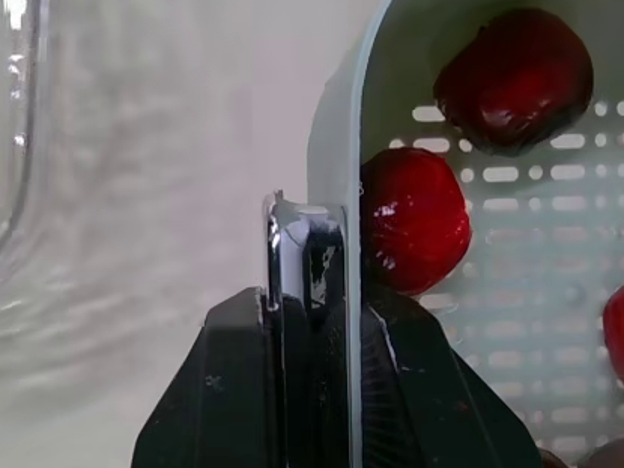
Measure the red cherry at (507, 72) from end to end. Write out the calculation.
Real size ≈ 2.5 cm
Opposite edges: (473, 39), (563, 128)
Size in pixels = √((563 - 473)² + (128 - 39)²) = 127 px
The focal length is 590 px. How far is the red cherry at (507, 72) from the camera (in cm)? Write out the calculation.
Distance from the camera = focal length · real size / size in pixels = 590 · 2.5 / 127 = 11.6 cm
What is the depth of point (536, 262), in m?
0.13
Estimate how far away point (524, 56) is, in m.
0.11
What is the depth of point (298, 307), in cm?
7.8
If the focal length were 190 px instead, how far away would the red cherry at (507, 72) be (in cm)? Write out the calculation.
Distance from the camera = focal length · real size / size in pixels = 190 · 2.5 / 127 = 3.7 cm
